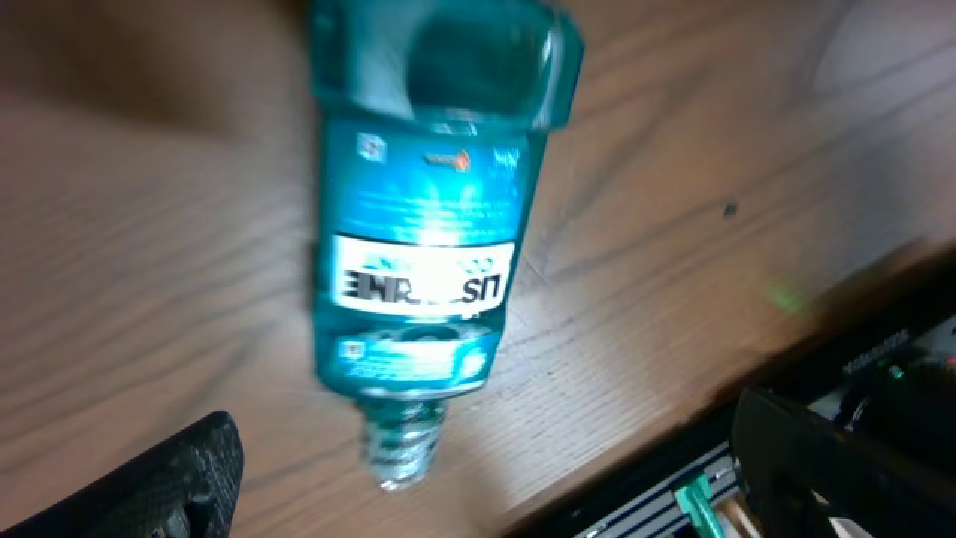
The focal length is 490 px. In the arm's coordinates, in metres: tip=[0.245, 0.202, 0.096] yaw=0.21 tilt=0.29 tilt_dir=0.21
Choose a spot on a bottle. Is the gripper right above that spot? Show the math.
Bottle: pixel (426, 256)
Spot straight below the gripper: (411, 287)
Gap right in the image ≈ 0.005 m
Gap up in the image ≈ 0.010 m
Image right, in the arm's axes = (cos(yaw), sin(yaw)) = (cos(0.21), sin(0.21)) = (0.978, 0.208)
Image up, in the arm's axes = (-sin(yaw), cos(yaw)) = (-0.208, 0.978)
Move = gap right * image right + gap up * image up = 0.005 * (0.978, 0.208) + 0.010 * (-0.208, 0.978) = (0.003, 0.011) m
Goal = tip + move = (0.245, 0.202) + (0.003, 0.011) = (0.248, 0.213) m
Distance to move = sqrt(0.003^2 + 0.011^2) = 0.011 m
Lined up (within 0.02 m)? 0.011 < 0.02, so yes
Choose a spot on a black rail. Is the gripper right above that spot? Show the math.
Black rail: pixel (837, 372)
Spot straight below the gripper: (411, 287)
Gap right in the image ≈ 0.255 m
Gap up in the image ≈ -0.104 m
Image right, in the arm's axes = (cos(yaw), sin(yaw)) = (cos(0.21), sin(0.21)) = (0.978, 0.208)
Image up, in the arm's axes = (-sin(yaw), cos(yaw)) = (-0.208, 0.978)
Move = gap right * image right + gap up * image up = 0.255 * (0.978, 0.208) + (-0.104) * (-0.208, 0.978) = (0.271, -0.049) m
Goal = tip + move = (0.245, 0.202) + (0.271, -0.049) = (0.516, 0.153) m
Distance to move = sqrt(0.271^2 + (-0.049)^2) = 0.275 m
Lined up (within 0.02 m)? 0.275 >= 0.02, so no
